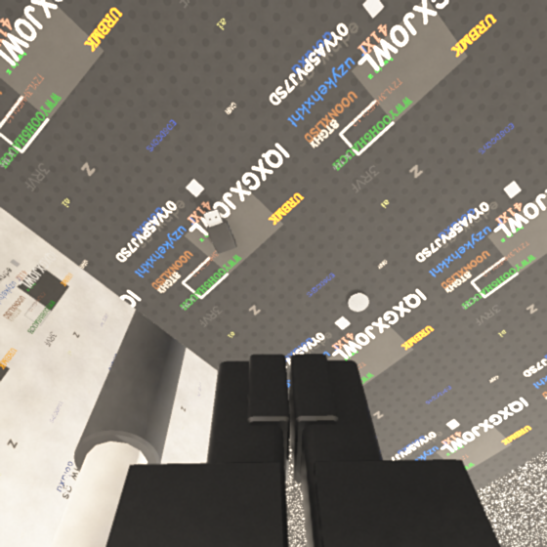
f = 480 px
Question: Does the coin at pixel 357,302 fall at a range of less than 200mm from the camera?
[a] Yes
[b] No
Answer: b

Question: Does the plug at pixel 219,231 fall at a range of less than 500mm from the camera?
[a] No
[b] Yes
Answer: b

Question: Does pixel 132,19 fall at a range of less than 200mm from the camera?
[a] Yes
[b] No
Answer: b

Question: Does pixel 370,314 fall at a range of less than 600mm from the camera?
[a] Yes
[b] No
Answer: a

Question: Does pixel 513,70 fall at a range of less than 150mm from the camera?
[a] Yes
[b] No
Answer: b

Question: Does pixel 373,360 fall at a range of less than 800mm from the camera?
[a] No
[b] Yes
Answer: b

